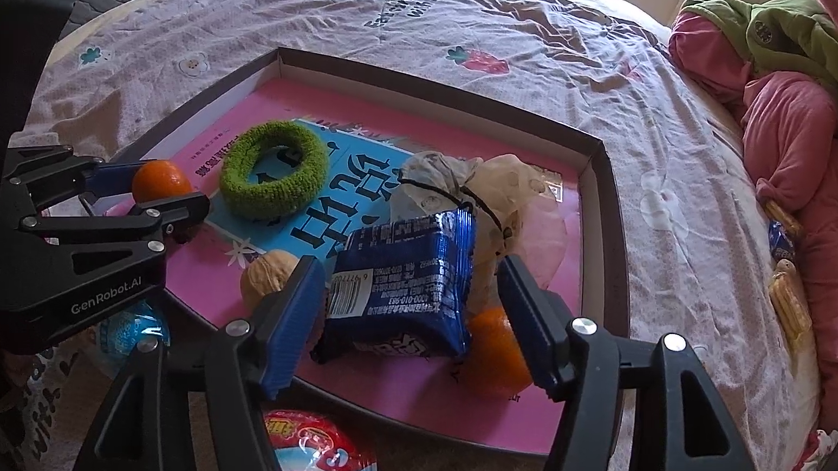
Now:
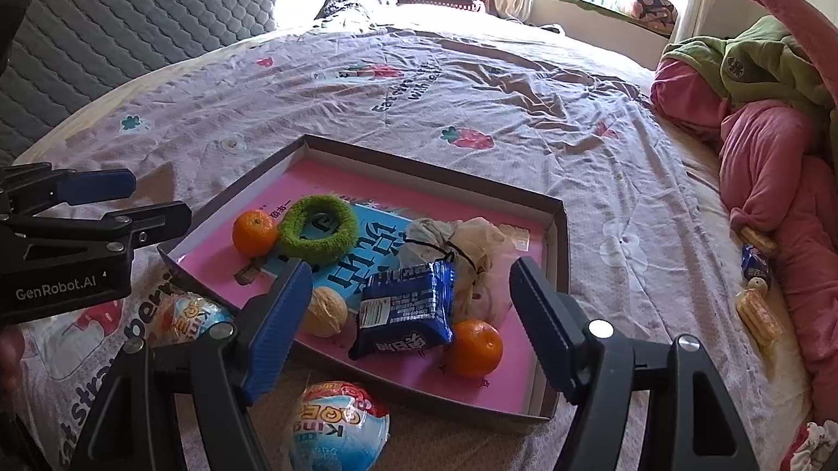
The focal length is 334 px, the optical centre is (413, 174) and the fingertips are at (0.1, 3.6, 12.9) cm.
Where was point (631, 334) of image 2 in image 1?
[680, 319]
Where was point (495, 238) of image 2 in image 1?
[531, 185]
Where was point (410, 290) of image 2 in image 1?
[404, 260]
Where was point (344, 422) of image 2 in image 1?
out of view
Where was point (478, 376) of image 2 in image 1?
[505, 392]
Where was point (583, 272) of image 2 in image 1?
[625, 233]
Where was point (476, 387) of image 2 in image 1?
[501, 405]
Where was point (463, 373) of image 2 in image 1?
[484, 388]
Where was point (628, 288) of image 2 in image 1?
[676, 259]
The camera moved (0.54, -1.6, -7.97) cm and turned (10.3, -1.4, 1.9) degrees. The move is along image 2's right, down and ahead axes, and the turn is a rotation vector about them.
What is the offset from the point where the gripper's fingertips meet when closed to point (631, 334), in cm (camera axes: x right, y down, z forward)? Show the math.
Same point in image 1: (680, 319)
Lens distortion: too large to triangulate
Estimated depth ≈ 20.5 cm
Right of the camera ≈ 17.8 cm
Down from the camera ≈ 13.0 cm
From the fingertips = (right, down, depth) - fingertips = (17.8, 13.0, 20.5) - (0.1, 3.6, 12.9) = (17.7, 9.4, 7.6) cm
If I closed now, would that point be between the fingertips? no
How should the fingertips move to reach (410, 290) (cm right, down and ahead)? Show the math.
Same point in image 1: (404, 260)
Lens distortion: too large to triangulate
Estimated depth ≈ 19.8 cm
Right of the camera ≈ -0.2 cm
Down from the camera ≈ 7.2 cm
From the fingertips = (right, down, depth) - fingertips = (-0.2, 7.2, 19.8) - (0.1, 3.6, 12.9) = (-0.3, 3.6, 6.9) cm
If I closed now, would that point be between the fingertips? no
